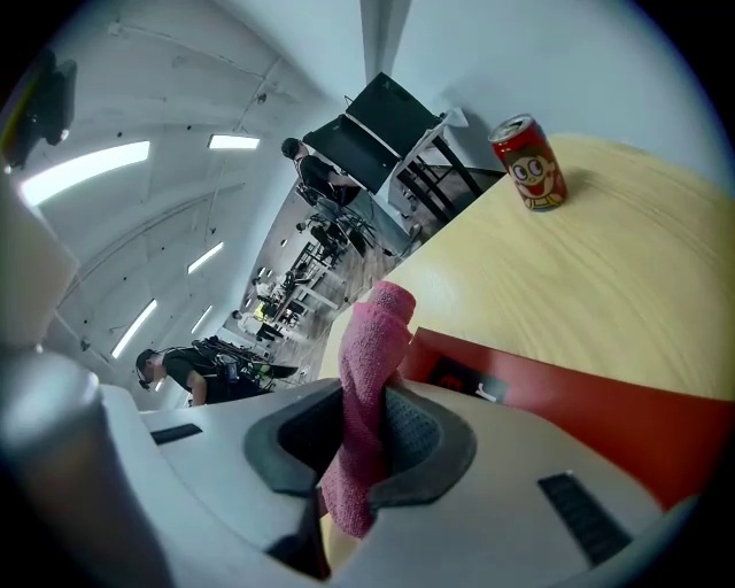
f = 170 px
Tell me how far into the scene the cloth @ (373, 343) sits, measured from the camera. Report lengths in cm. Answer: 9 centimetres
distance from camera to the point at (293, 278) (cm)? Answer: 250 centimetres
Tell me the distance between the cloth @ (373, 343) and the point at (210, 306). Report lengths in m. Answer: 6.02 metres
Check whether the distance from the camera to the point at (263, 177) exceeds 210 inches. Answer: Nope
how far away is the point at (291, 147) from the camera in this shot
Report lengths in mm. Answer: 1158 millimetres
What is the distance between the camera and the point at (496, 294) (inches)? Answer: 5 inches
